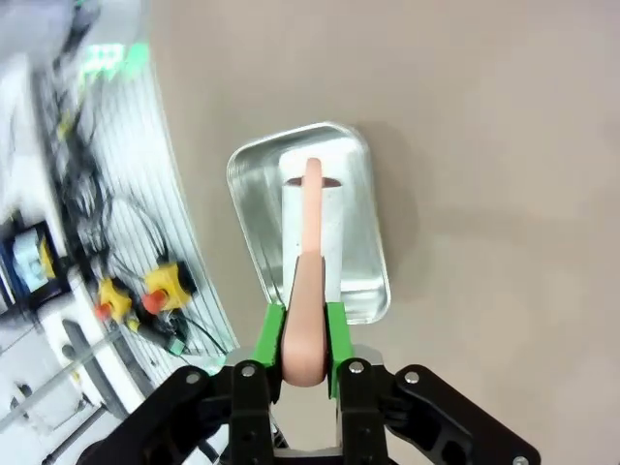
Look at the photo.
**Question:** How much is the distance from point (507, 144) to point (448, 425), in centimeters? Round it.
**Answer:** Just about 27 centimeters.

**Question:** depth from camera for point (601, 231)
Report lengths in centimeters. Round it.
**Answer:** 26 centimeters from the camera.

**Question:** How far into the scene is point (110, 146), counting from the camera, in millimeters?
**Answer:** Roughly 633 millimeters from the viewpoint.

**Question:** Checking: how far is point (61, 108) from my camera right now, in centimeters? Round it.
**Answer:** 64 centimeters or so.

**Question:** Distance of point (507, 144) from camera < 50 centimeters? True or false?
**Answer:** True

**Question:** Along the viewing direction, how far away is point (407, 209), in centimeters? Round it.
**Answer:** Looks like 33 centimeters.

